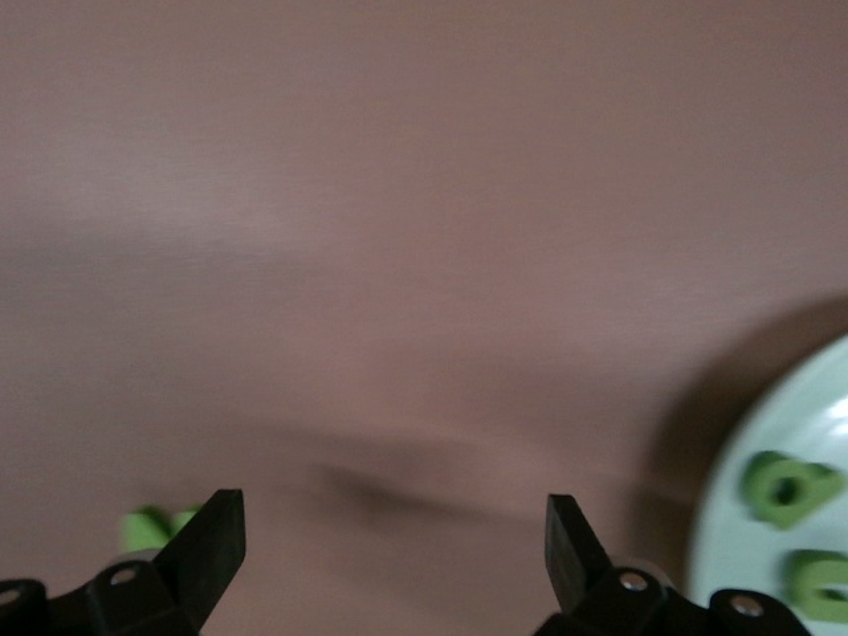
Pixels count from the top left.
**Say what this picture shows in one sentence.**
Two black gripper fingers reach over a pinkish-brown surface, with green pieces nearby and part of a pale round dish at the right.

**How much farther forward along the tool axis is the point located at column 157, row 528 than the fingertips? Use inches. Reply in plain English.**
The remaining forward travel before the fingers are even with the point located at column 157, row 528 is 1.1 in.

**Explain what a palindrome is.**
A palindrome is a word or phrase that reads the same forwards and backwards, such as "level".

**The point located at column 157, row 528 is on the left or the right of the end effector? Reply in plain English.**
For alignment with the point located at column 157, row 528, the direction of travel is left.

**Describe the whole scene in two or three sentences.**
A mostly bare pinkish-brown surface fills the view, with soft shadows and a faint sheen. Two black gripper fingers come in from the bottom edge, and a green object is partly hidden behind the left one. At the lower right, a pale round dish holds green pieces with holes in them.

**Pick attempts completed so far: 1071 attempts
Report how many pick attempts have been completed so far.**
1071 attempts

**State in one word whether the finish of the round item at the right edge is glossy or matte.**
Glossy

